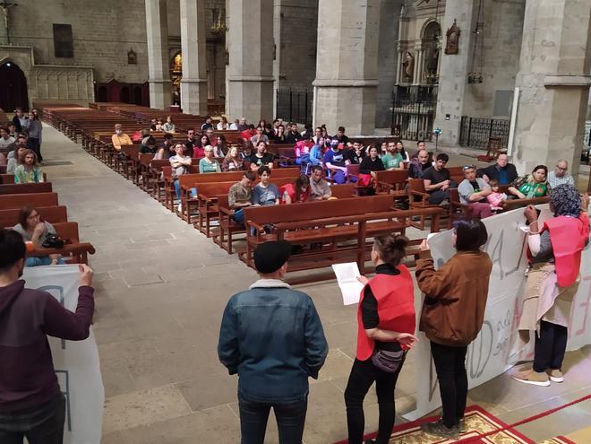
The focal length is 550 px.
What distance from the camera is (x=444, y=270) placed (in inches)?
147

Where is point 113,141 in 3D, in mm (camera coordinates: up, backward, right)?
(2355, -15889, -5326)

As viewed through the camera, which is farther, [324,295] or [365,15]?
[365,15]

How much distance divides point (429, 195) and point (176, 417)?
7.15 m

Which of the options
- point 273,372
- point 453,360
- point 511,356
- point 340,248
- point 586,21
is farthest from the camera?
point 586,21

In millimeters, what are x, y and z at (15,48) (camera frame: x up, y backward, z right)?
(11725, -36601, -18980)

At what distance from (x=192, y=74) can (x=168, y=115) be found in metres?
3.36

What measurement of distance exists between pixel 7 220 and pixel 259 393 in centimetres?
602

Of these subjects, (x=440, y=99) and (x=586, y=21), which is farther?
(x=440, y=99)

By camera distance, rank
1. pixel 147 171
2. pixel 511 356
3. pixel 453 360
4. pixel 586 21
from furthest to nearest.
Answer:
pixel 147 171, pixel 586 21, pixel 511 356, pixel 453 360

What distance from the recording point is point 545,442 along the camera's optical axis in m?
4.02

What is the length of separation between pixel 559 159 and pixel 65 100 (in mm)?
36016

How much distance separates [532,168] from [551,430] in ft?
28.0

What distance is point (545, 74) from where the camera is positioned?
11.1 metres

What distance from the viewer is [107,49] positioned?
131 ft

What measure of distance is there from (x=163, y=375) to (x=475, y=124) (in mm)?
19890

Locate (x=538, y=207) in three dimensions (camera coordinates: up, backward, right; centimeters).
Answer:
(13, -514, 222)

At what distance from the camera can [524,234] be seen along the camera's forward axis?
4894 mm

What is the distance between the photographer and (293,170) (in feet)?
38.5

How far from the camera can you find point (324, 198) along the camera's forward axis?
9233 mm

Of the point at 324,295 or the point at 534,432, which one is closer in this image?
the point at 534,432

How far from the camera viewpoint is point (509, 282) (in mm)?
4813

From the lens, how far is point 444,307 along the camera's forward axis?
380 centimetres
